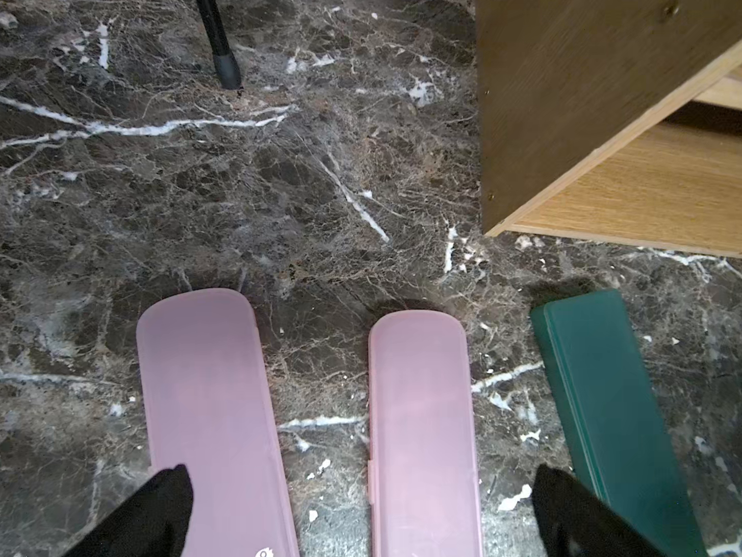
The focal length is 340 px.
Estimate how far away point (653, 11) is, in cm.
15.4
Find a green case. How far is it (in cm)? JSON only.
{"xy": [616, 434], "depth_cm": 25.1}
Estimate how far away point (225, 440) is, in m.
0.218
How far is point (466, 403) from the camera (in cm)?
24.9
